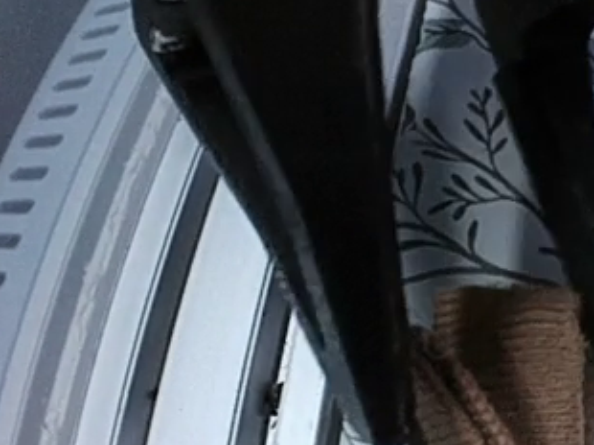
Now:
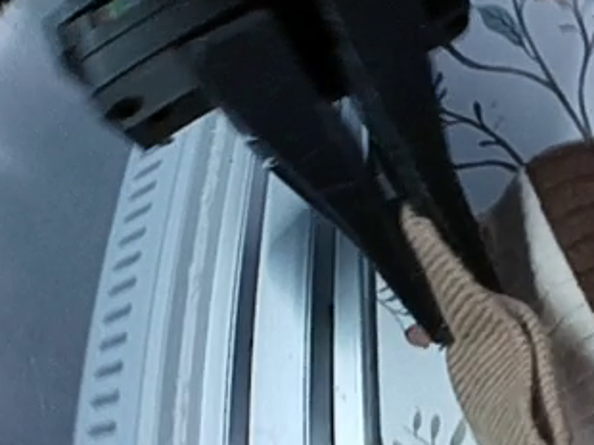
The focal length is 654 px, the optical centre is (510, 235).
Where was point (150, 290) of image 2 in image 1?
[33, 267]
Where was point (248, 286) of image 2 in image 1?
[162, 325]
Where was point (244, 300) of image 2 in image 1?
[153, 343]
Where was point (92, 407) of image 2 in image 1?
out of view
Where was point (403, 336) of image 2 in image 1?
out of view
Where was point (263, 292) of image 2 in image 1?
[181, 345]
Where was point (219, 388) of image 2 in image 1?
out of view
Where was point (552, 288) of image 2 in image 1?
out of view
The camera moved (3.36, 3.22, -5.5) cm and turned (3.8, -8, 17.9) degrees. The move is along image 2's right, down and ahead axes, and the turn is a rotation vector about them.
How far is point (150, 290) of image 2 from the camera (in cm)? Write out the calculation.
Match in image 1: (33, 267)
Lens distortion: too large to triangulate
Estimated depth: about 20.6 cm
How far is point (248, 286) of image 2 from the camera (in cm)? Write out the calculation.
Match in image 1: (162, 325)
Lens distortion: too large to triangulate
Estimated depth: about 19.0 cm
